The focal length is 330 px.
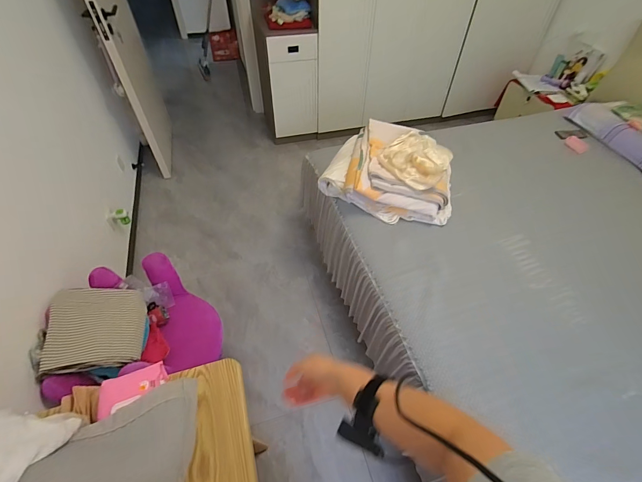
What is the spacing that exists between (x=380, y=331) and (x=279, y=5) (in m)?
2.07

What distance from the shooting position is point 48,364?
949mm

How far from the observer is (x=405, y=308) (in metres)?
1.06

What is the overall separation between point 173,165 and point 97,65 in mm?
688

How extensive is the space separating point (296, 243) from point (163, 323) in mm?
797

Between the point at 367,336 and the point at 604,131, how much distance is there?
5.641 ft

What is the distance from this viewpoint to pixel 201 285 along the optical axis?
1693 millimetres

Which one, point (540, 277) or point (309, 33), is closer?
point (540, 277)

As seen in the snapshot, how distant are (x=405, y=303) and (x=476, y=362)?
0.27 meters

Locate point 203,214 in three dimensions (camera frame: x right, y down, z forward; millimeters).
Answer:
(-740, -167, 2076)

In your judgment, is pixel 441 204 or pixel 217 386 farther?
pixel 441 204

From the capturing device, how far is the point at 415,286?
109.3cm

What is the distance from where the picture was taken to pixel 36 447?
19.67 inches

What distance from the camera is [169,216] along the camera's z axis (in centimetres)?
207.5

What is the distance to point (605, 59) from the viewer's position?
199.1 centimetres

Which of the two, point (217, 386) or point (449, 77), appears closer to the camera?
point (217, 386)

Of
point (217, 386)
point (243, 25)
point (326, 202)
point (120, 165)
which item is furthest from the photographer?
point (243, 25)

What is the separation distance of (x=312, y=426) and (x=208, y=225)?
127.3 cm

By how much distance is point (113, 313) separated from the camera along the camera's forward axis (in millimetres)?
1077

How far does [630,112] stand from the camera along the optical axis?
5.425ft

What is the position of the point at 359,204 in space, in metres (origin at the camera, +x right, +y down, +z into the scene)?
(0.156, -0.148, 1.309)

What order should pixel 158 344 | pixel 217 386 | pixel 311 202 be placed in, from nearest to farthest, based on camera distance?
1. pixel 217 386
2. pixel 158 344
3. pixel 311 202

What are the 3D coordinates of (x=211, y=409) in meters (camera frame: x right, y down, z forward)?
(-0.233, 0.362, 0.711)
